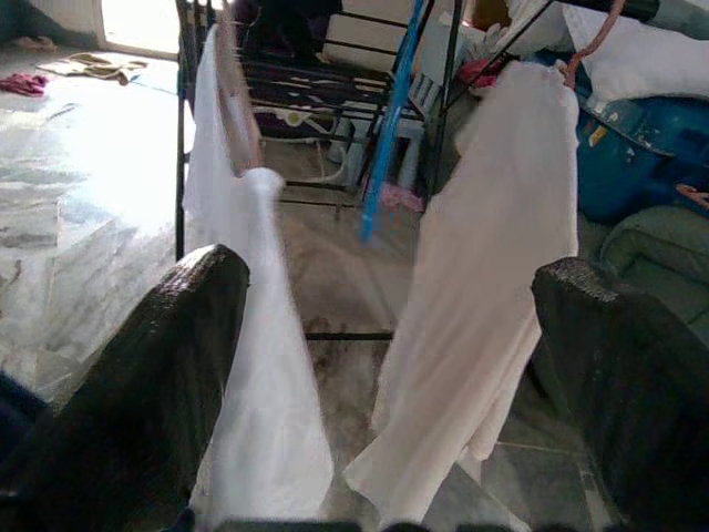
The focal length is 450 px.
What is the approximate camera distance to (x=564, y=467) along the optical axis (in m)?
0.92

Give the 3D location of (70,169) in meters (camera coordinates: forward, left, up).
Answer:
(1.402, 0.898, 0.298)

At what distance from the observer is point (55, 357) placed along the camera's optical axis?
2.921ft

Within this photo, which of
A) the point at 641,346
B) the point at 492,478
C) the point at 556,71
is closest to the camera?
the point at 641,346

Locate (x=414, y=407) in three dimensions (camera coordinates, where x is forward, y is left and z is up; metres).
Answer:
(0.510, -0.067, -0.164)

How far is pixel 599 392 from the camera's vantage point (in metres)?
0.08

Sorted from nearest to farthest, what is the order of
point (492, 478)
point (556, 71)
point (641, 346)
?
1. point (641, 346)
2. point (556, 71)
3. point (492, 478)

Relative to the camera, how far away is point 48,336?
0.92 m

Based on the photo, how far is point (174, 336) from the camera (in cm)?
6.7

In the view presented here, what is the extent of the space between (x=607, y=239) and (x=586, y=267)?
0.90 metres

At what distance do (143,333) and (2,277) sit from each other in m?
1.23

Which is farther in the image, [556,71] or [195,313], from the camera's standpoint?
[556,71]

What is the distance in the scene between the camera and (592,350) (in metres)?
0.08

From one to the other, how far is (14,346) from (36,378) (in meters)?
0.10

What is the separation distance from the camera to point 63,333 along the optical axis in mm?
935

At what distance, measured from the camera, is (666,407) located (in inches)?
2.46

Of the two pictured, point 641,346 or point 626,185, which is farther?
point 626,185

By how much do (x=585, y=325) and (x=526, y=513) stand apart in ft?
3.01

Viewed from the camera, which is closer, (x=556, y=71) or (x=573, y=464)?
(x=556, y=71)

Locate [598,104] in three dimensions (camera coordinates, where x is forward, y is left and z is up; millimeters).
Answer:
(913, -498, 325)

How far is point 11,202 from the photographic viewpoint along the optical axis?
4.015 feet

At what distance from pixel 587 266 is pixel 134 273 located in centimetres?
117.7

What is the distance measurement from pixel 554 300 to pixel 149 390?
76 mm
